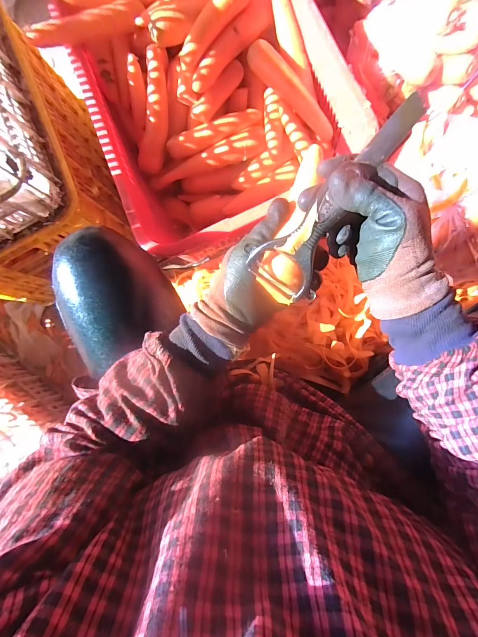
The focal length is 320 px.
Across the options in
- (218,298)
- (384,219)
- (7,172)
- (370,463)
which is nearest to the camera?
(384,219)

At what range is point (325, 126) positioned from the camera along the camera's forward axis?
0.59m

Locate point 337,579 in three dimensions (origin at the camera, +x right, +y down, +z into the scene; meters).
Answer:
(0.052, 0.138, 0.169)

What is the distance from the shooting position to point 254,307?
32.1 cm

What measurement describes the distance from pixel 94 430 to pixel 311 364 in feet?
1.28

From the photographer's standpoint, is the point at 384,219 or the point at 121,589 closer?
the point at 121,589

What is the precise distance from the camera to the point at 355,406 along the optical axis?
57.4 cm

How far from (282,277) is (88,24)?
0.66 metres

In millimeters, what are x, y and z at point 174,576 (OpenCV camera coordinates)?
(-33, 132, 165)

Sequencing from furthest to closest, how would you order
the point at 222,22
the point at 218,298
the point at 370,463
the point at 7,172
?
the point at 222,22
the point at 7,172
the point at 370,463
the point at 218,298

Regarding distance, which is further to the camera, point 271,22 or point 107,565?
point 271,22

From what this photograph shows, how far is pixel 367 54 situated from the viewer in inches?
22.54

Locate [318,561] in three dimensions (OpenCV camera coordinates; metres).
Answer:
(0.044, 0.133, 0.176)

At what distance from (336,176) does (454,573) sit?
0.28 meters

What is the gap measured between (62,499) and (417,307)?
1.017 feet

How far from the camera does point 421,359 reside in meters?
0.28

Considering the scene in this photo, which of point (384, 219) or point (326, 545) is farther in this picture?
point (384, 219)

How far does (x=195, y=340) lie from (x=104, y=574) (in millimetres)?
188

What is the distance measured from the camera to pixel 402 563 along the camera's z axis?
0.626 ft

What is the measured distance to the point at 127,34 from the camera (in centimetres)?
63.5

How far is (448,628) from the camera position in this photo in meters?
0.17

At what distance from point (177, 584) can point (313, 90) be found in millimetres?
739

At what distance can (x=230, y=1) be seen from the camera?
540 millimetres
